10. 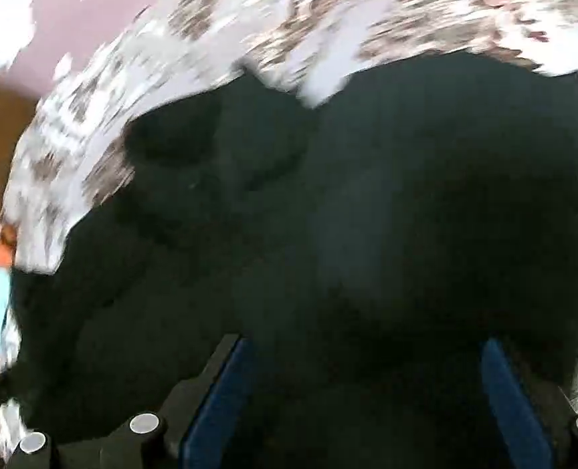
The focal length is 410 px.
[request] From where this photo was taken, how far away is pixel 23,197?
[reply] 101.2 centimeters.
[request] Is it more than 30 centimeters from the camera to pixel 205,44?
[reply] Yes.
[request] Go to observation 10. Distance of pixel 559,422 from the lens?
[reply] 6.5 centimeters.
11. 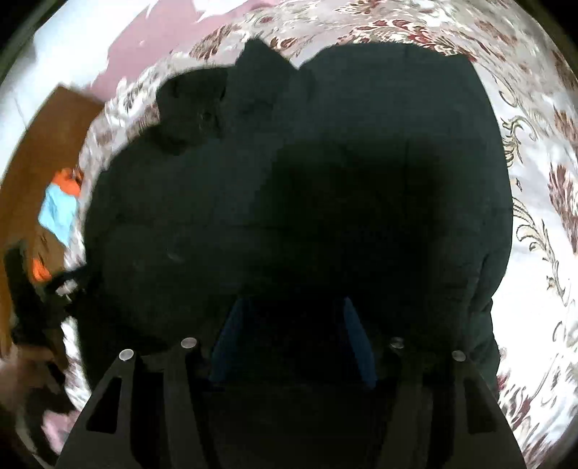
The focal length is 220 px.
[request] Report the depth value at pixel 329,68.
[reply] 13.0 centimeters.
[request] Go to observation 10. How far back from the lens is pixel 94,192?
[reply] 48.4 centimeters.
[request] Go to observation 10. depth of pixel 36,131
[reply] 110.1 centimeters.
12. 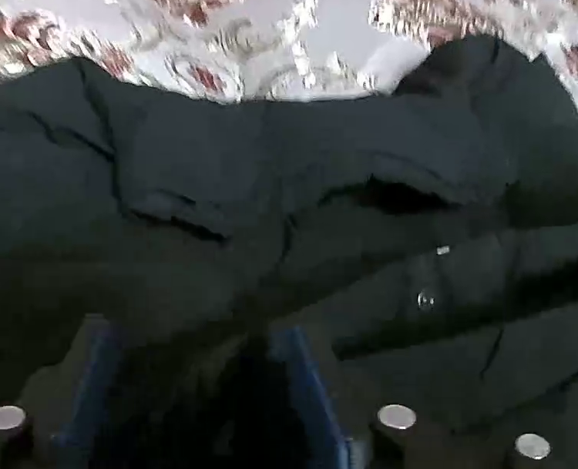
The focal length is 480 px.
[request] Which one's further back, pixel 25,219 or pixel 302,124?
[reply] Pixel 302,124.
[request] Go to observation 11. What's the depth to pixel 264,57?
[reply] 15.8 centimeters.
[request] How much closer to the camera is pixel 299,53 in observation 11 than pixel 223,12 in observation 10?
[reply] 37.1 centimeters.
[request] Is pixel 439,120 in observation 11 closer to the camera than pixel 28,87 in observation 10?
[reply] Yes.
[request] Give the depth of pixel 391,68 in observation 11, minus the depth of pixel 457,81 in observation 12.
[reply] -24.1 centimeters.
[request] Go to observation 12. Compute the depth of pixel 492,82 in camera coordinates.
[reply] 35.0 centimeters.
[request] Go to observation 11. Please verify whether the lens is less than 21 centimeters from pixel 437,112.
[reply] Yes.
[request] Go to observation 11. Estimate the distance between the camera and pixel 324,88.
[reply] 13.2 centimeters.
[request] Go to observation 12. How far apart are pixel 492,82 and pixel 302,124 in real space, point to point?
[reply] 19.0 centimeters.
